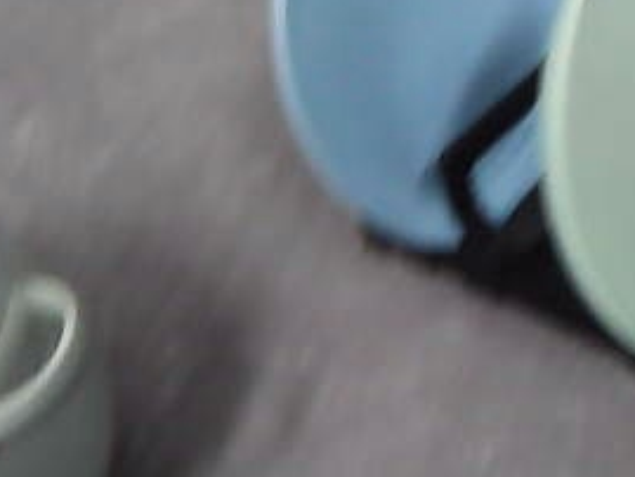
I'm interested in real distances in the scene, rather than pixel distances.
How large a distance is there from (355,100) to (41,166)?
295mm

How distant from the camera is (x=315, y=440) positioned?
48.1cm

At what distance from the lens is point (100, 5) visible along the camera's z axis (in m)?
0.851

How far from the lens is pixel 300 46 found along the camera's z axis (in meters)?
0.454

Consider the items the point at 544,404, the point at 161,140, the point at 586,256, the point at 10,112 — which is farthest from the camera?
the point at 10,112

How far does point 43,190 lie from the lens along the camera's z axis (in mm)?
687

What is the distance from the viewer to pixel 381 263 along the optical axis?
55.8cm

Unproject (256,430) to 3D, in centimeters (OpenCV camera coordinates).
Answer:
(-2.9, 9.0, 49.5)

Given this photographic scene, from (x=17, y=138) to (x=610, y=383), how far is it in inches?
17.78

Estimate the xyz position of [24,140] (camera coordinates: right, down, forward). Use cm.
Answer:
(-19.4, -6.4, 73.6)

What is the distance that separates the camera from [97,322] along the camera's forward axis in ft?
1.904

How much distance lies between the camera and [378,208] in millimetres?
491

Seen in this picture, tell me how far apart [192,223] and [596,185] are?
0.292 metres

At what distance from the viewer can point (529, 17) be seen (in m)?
0.545

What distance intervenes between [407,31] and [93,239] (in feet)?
0.774

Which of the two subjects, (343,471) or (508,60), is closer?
(343,471)

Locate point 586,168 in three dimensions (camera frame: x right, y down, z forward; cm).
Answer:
(9.6, -2.5, 38.4)

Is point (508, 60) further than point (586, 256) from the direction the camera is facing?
Yes

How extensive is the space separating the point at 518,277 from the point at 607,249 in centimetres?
10.4

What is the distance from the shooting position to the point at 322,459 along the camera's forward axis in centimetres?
47.2

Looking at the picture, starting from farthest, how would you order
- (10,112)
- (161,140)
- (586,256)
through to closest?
(10,112) → (161,140) → (586,256)

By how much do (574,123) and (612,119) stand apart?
2.8cm

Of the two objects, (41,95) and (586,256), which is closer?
(586,256)
